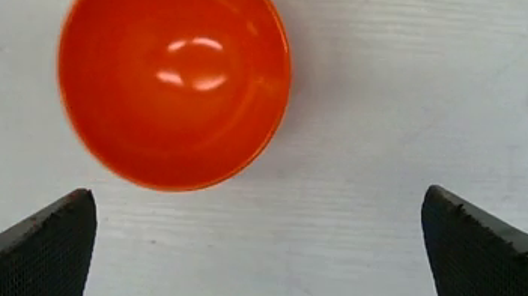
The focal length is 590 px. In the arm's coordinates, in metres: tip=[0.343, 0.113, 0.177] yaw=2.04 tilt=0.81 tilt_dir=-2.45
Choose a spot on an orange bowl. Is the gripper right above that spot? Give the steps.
Orange bowl: pixel (175, 65)
Spot straight below the gripper: (333, 121)
Offset right in the image ≈ -0.079 m
Offset up in the image ≈ 0.029 m
Image right, in the arm's axes = (cos(yaw), sin(yaw)) = (cos(2.04), sin(2.04)) = (-0.452, 0.892)
Image up, in the arm's axes = (-sin(yaw), cos(yaw)) = (-0.892, -0.452)
Move = offset right × image right + offset up × image up = -0.079 × (-0.452, 0.892) + 0.029 × (-0.892, -0.452) = (0.010, -0.084) m
Target = tip + move = (0.343, 0.113) + (0.010, -0.084) = (0.353, 0.029) m
Length of the move = √(0.010² + (-0.084)²) = 0.085 m
Lined up (within 0.02 m)? 0.085 ≥ 0.02, so no
